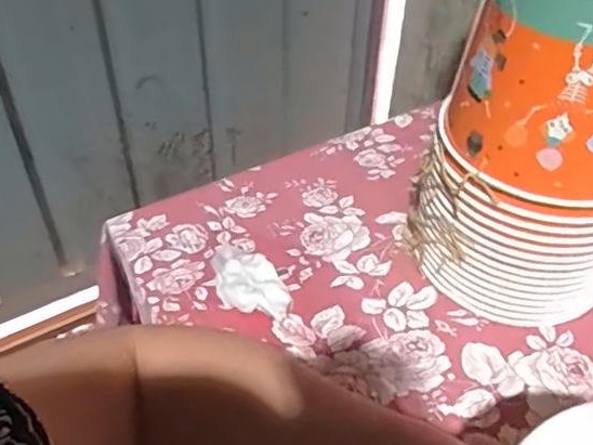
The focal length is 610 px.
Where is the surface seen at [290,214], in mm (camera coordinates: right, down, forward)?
(-6, -7, 592)

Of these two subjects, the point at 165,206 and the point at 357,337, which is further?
the point at 165,206

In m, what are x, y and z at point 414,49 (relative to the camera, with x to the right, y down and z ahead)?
(0.271, -0.398, 1.416)

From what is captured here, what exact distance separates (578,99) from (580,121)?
0.049 feet

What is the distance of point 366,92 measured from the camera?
4.988ft

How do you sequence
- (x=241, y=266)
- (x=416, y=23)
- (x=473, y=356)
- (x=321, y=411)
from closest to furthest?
1. (x=321, y=411)
2. (x=473, y=356)
3. (x=241, y=266)
4. (x=416, y=23)

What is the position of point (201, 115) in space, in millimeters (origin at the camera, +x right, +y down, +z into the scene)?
(-216, -244, 1387)

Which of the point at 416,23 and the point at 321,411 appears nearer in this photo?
the point at 321,411

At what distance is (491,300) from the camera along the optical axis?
20.05 inches

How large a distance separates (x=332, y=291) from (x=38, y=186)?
1.003m

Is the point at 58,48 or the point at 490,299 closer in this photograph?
the point at 490,299

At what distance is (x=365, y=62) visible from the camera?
4.919 feet

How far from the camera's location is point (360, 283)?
532 millimetres

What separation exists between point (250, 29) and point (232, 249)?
905mm

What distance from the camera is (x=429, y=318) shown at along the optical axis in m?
0.502

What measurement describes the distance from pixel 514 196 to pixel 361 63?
114.2 centimetres

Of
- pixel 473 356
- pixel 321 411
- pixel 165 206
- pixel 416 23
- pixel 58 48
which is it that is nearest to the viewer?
pixel 321 411

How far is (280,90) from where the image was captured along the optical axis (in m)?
1.456

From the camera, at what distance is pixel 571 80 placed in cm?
36.6

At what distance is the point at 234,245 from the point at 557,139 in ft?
0.957

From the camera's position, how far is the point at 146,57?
1.270 meters

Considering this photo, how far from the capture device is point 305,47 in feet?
4.682

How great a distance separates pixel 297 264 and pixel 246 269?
4.7cm
